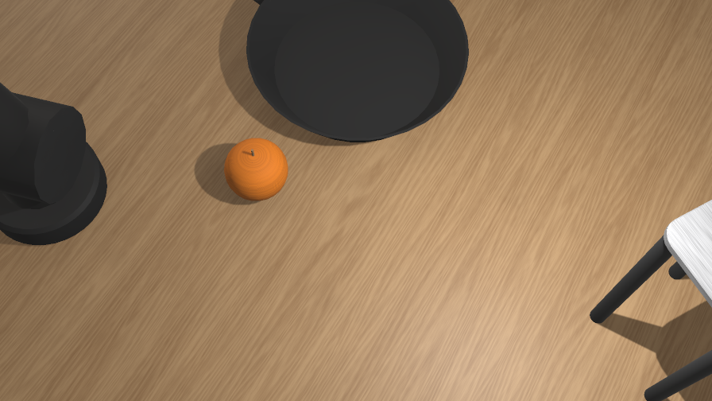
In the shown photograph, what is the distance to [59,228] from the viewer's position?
0.749 meters

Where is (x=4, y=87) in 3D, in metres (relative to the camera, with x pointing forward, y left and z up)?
(0.635, 0.289, 0.093)

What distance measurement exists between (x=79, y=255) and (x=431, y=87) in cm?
41.3

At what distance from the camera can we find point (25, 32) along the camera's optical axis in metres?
0.887

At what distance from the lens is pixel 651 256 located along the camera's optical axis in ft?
1.977

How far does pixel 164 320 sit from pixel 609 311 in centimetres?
41.9

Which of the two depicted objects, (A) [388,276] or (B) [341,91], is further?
(B) [341,91]

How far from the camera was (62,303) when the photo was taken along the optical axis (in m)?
0.747

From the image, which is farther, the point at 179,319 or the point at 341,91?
the point at 341,91

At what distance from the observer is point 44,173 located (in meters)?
0.678

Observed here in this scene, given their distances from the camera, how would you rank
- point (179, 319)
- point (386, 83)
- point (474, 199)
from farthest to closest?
point (386, 83), point (474, 199), point (179, 319)

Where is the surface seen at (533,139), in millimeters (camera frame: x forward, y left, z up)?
(836, -193, 66)

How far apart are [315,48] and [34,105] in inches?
12.69

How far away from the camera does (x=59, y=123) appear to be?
683 mm

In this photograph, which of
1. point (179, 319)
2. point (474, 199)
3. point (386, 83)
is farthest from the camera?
point (386, 83)

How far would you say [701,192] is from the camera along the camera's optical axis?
811 millimetres

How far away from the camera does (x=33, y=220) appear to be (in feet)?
2.449

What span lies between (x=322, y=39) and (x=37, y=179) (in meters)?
0.361

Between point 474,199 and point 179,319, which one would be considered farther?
point 474,199

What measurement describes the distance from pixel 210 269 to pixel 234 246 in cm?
3.3

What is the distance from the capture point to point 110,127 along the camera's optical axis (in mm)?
833

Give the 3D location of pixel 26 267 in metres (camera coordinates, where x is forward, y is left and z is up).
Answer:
(0.762, 0.326, -0.066)

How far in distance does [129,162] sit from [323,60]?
0.240m
